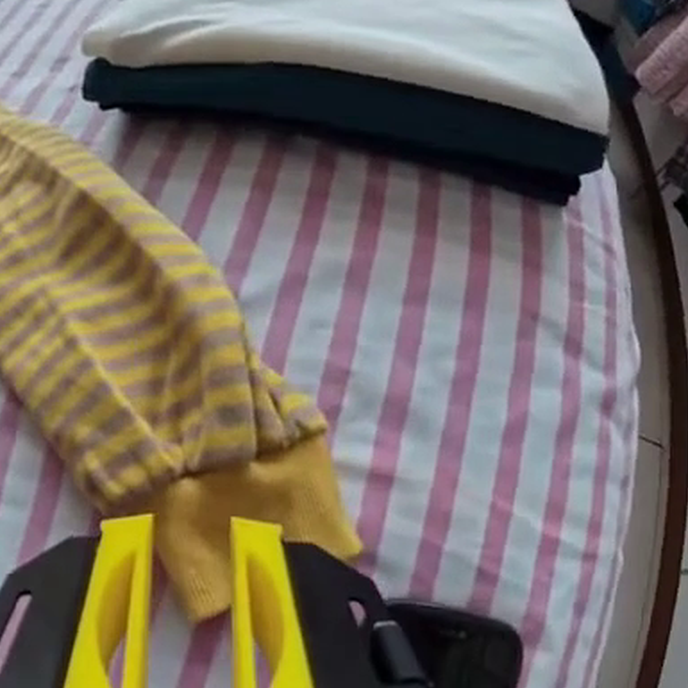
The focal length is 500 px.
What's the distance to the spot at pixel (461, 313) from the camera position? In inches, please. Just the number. 14.5
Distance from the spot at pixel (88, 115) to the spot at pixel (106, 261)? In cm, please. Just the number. 17.8
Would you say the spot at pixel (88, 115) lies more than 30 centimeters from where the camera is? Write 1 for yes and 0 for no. 1
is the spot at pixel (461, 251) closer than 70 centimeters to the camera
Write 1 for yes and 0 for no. 1
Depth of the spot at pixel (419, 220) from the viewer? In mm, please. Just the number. 398
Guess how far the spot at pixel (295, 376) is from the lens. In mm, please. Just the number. 325
